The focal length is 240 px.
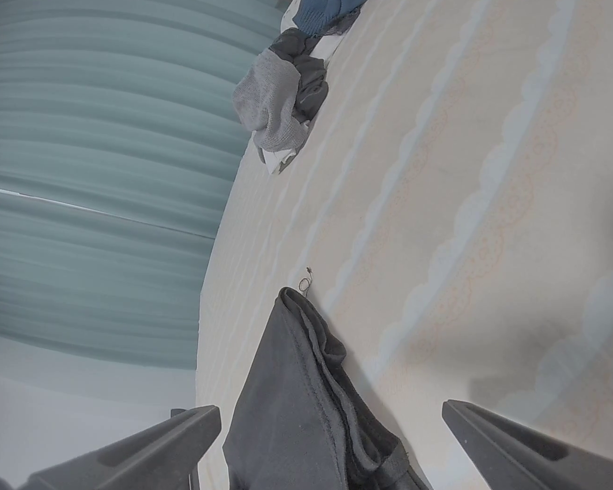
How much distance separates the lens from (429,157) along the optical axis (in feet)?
0.48

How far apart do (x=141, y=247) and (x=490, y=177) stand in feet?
6.53

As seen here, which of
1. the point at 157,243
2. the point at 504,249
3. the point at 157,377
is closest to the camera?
the point at 504,249

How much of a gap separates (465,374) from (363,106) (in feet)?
0.86

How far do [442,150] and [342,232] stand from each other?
0.11 m

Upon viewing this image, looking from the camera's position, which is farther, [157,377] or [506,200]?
[157,377]

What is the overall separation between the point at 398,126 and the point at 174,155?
1.59m

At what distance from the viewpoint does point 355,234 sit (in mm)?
198

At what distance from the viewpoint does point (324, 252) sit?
0.773 ft

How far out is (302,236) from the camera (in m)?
0.29

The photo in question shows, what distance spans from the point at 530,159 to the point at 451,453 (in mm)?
146

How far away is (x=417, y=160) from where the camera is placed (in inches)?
6.15

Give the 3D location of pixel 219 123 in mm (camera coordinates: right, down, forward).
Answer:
(-529, -747, 1405)

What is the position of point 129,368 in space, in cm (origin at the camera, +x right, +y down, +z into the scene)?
(-190.1, 120.3, 202.4)

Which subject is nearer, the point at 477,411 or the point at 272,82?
the point at 477,411

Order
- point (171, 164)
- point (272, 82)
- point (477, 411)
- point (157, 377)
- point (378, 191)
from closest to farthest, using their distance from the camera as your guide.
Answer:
point (477, 411) < point (378, 191) < point (272, 82) < point (171, 164) < point (157, 377)

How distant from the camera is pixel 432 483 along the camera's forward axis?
7.5 cm

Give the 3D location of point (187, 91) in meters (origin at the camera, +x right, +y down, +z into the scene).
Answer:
(-0.691, -0.913, 1.261)

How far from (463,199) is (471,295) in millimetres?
53

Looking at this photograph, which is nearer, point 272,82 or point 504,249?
point 504,249

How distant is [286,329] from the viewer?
20.9 cm

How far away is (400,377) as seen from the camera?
119mm

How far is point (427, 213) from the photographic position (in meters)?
0.14
